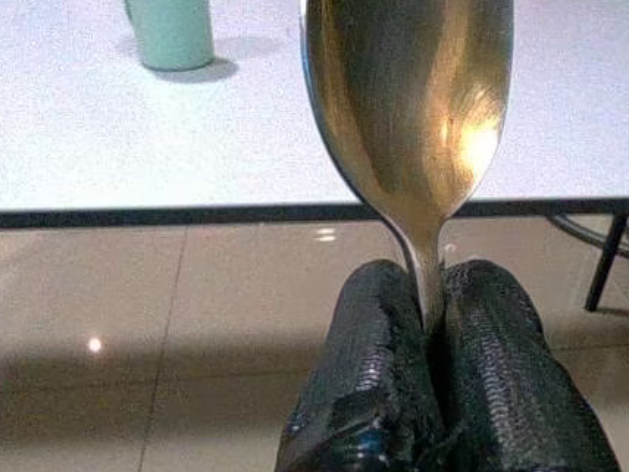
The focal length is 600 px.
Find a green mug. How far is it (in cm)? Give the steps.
Pixel: (165, 3)
Endpoints: (132, 24), (210, 18)
Size in pixels = √((210 - 132)² + (24 - 18)²) = 78 px
Actual size ≈ 7.3 cm
Distance = focal length × actual size / size in pixels = 600 × 7.3 / 78 = 56.2 cm
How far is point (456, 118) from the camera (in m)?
0.113
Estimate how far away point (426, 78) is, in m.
0.109
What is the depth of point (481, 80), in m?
0.117
